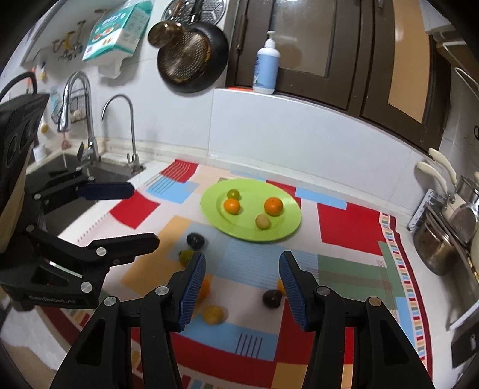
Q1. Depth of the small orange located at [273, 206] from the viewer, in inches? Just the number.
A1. 14.8

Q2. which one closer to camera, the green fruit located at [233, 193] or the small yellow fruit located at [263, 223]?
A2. small yellow fruit

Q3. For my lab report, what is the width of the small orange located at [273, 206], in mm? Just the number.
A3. 40

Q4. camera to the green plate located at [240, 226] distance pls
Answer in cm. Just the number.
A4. 35.0

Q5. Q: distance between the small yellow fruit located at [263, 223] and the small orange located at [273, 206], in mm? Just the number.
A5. 52

